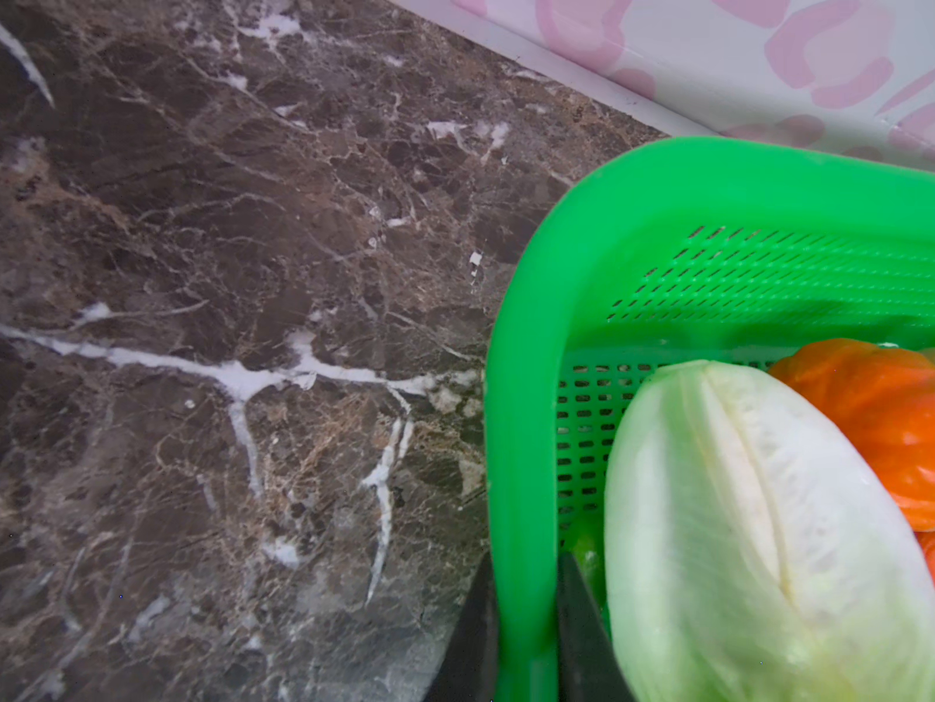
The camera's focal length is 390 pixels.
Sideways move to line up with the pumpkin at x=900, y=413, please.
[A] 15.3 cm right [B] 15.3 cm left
[A]
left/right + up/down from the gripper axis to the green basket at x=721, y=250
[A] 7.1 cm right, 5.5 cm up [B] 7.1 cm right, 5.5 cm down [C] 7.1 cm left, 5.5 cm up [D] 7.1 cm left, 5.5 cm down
[A]
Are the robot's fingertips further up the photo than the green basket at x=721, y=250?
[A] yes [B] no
[B]
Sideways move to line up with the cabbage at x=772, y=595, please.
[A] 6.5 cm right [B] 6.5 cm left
[A]
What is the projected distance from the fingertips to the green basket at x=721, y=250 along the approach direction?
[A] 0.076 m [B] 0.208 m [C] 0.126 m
[A]
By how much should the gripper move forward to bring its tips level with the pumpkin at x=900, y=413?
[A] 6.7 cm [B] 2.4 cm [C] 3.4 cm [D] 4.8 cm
[A]
